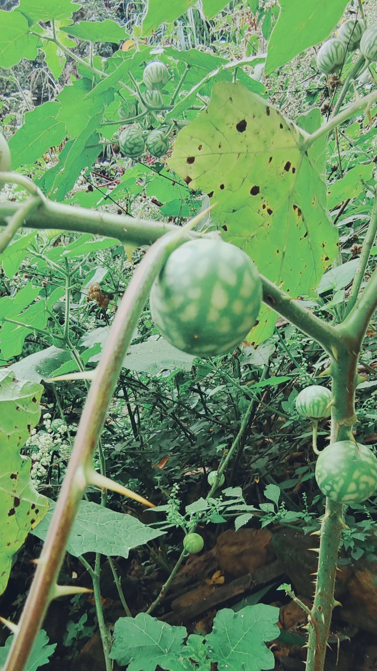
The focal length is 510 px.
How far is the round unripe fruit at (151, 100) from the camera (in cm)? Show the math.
Endpoints: (143, 99), (163, 99)
True size ≈ 1.9 cm
Apparent size = 163 − 143 = 20 px
Distance = focal length × true size ÷ apparent size = 510 × 1.9 ÷ 20 = 48.5 cm
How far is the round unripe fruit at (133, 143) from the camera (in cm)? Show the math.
Endpoints: (131, 127), (131, 158)
True size ≈ 2.9 cm
Apparent size = 158 − 127 = 31 px
Distance = focal length × true size ÷ apparent size = 510 × 2.9 ÷ 31 = 47.7 cm
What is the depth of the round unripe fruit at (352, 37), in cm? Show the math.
Endpoints: (350, 19), (350, 51)
True size ≈ 2.8 cm
Apparent size = 51 − 19 = 32 px
Distance = focal length × true size ÷ apparent size = 510 × 2.8 ÷ 32 = 44.6 cm
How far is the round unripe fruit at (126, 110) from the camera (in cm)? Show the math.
Endpoints: (127, 100), (127, 119)
True size ≈ 1.8 cm
Apparent size = 119 − 100 = 19 px
Distance = focal length × true size ÷ apparent size = 510 × 1.8 ÷ 19 = 48.3 cm
